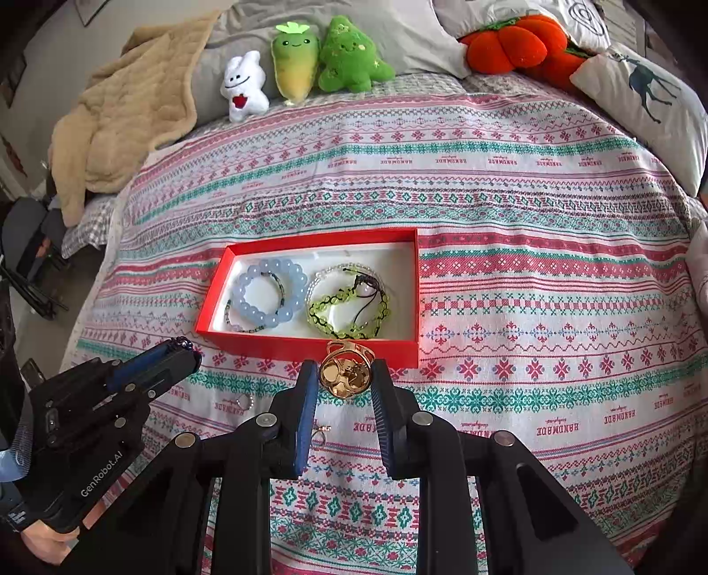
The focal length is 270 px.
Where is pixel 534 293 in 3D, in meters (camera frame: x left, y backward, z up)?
(-0.162, -0.194, 0.005)

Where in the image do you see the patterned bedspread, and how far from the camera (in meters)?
[531, 212], 0.238 meters

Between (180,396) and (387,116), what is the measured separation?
0.450 meters

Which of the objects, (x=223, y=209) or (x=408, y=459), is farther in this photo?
(x=223, y=209)

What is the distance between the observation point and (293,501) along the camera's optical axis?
0.162 metres

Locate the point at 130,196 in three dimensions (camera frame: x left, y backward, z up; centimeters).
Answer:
(55.6, -50.0, 26.3)

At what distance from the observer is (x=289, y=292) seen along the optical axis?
222 mm

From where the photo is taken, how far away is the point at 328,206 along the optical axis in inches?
11.24

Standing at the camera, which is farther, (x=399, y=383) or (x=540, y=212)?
(x=540, y=212)

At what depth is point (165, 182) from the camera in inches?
17.78

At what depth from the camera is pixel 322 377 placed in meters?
0.119

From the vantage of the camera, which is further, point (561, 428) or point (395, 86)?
point (395, 86)

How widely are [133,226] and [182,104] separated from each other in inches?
16.23

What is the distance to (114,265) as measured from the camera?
14.98 inches

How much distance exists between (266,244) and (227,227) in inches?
4.77

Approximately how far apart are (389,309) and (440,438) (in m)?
0.127

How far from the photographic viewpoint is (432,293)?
0.754 feet

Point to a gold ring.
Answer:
[346, 371]

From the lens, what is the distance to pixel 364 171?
315 millimetres
